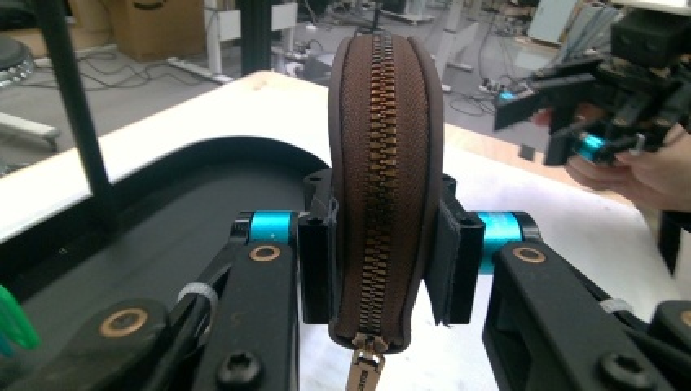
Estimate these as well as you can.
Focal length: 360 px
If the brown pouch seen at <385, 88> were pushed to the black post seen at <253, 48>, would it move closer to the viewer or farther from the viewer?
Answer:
farther
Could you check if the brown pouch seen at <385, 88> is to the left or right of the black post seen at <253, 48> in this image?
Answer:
right
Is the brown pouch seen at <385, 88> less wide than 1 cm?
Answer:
Nope.
